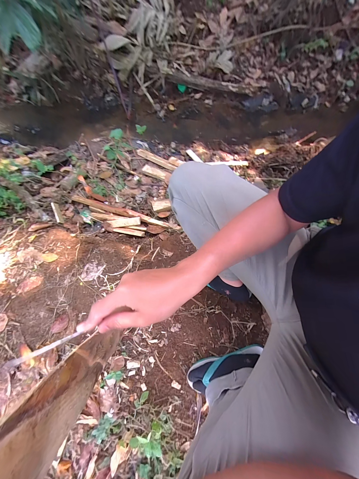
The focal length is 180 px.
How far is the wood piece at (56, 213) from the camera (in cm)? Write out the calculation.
Endpoints: (54, 202), (61, 223)
Physical size ≈ 12.9 cm
Size in pixels = √((61 − 54)² + (223 − 202)²) = 22 px
Depth = focal length × physical size / size in pixels = 180 × 12.9 / 22 = 105.5 cm
